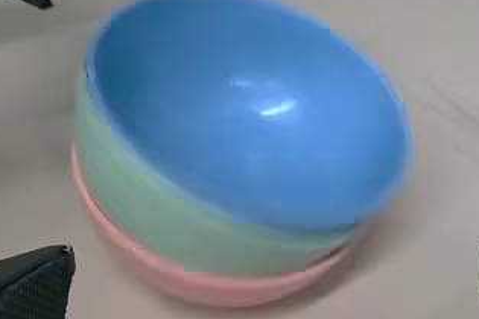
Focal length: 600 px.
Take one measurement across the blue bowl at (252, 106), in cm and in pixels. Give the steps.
Physical size: about 13.9 cm
Endpoints: (104, 27), (398, 185)
Size in the image = sqrt((398 - 104)^2 + (185 - 27)^2) = 334 px
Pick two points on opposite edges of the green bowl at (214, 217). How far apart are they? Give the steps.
Physical size: about 10.6 cm
Endpoints: (74, 139), (304, 267)
Size in the image = sqrt((304 - 74)^2 + (267 - 139)^2) = 263 px
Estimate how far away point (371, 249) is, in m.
0.301
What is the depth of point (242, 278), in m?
0.235
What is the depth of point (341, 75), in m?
0.299
